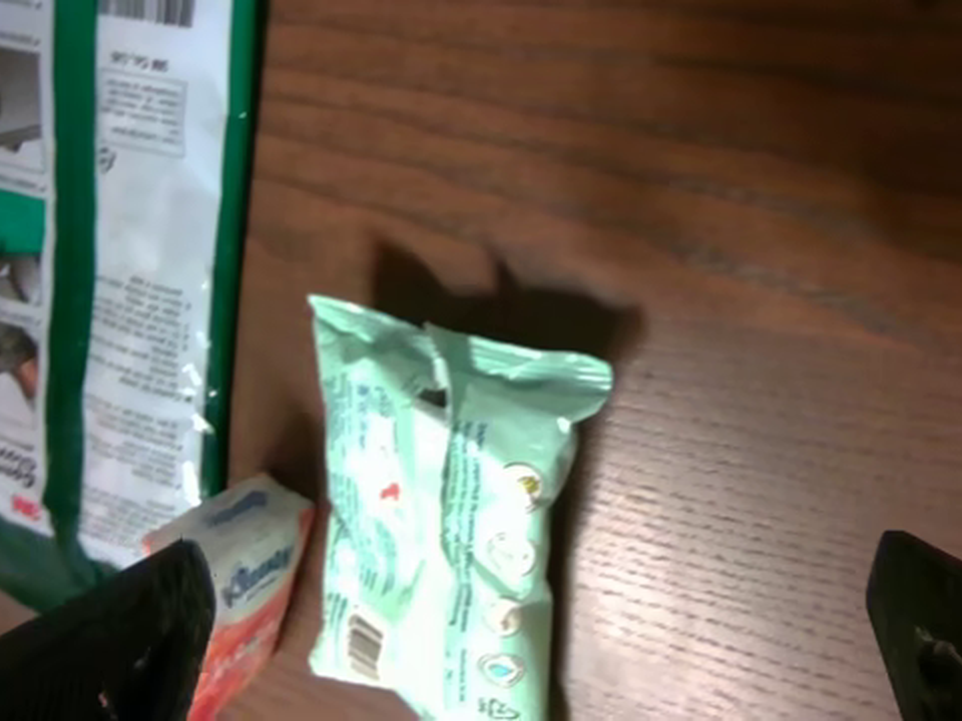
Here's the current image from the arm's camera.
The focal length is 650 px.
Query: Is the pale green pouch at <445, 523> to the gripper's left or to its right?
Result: left
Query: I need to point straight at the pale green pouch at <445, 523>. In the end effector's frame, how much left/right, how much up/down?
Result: 2 cm left and 4 cm down
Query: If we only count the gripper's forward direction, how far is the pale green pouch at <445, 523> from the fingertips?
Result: 6 cm
